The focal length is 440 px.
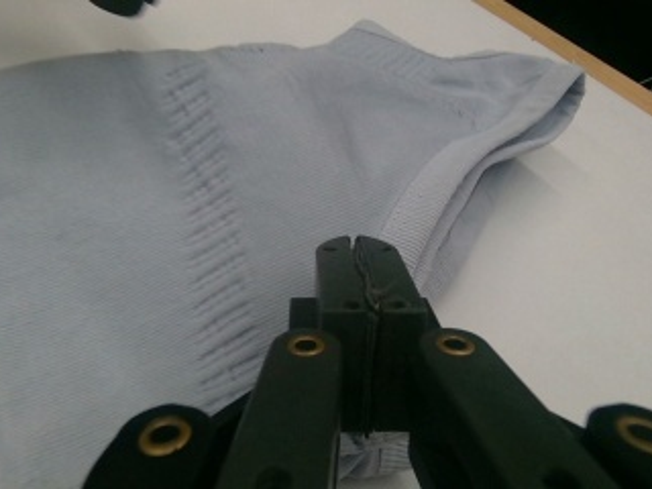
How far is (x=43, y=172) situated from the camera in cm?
12.0

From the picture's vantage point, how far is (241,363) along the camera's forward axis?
0.287 feet

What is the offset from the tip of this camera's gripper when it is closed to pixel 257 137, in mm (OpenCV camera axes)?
(-24, -35, 5)

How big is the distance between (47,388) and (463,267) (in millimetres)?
150

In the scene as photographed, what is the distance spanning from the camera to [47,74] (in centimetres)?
13.3

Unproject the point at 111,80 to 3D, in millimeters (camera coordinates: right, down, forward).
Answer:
(-68, -52, 137)

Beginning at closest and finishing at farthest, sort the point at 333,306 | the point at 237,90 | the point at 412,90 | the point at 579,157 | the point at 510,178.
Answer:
the point at 333,306
the point at 237,90
the point at 412,90
the point at 510,178
the point at 579,157

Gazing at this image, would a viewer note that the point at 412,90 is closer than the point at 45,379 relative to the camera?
No

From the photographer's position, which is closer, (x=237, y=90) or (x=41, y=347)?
(x=41, y=347)

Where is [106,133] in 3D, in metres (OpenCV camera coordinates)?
(-0.065, -0.033, 0.129)

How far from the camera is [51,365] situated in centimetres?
9.6

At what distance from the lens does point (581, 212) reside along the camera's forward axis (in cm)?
22.5

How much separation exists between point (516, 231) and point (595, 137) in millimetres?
120

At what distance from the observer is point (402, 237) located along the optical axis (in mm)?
110

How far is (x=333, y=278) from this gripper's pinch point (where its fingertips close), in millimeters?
28

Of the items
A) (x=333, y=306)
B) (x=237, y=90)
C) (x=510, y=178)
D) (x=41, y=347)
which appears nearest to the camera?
(x=333, y=306)

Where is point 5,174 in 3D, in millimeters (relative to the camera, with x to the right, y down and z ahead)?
(-87, -19, 118)

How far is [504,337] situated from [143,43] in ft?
0.730

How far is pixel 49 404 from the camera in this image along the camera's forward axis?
0.080 m

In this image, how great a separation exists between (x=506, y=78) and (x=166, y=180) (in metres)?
0.177

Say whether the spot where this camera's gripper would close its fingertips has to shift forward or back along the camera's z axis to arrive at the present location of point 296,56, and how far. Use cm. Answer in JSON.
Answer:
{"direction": "forward", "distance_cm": 4.8}

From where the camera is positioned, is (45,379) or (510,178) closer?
(45,379)

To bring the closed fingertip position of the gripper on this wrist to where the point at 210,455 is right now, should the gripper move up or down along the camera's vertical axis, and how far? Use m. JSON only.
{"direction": "down", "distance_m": 0.019}

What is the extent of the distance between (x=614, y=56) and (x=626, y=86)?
160.3 cm

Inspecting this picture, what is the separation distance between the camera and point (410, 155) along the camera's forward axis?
15.5 cm

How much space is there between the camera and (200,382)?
0.086m

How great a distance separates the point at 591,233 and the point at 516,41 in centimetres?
19.0
